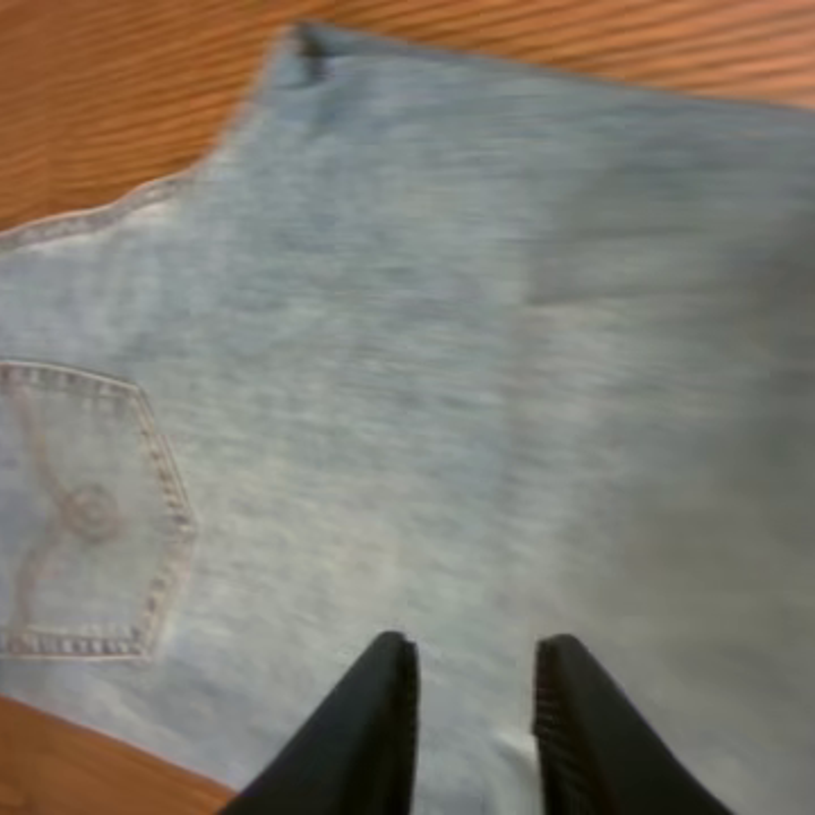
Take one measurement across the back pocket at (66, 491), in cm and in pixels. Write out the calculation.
Physical size: about 13.5 cm
Edge pixels: (51, 364), (87, 656)
Size in the image = sqrt((87 - 51)^2 + (656 - 364)^2) = 294 px
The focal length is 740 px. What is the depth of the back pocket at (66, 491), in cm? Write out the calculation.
Distance from the camera = focal length * physical size / size in the image = 740 * 13.5 / 294 = 34.0 cm
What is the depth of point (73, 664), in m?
0.34
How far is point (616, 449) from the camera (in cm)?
20.4
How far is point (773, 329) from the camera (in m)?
0.18
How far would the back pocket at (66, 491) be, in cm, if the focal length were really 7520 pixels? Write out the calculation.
Distance from the camera = focal length * physical size / size in the image = 7520 * 13.5 / 294 = 345.3 cm
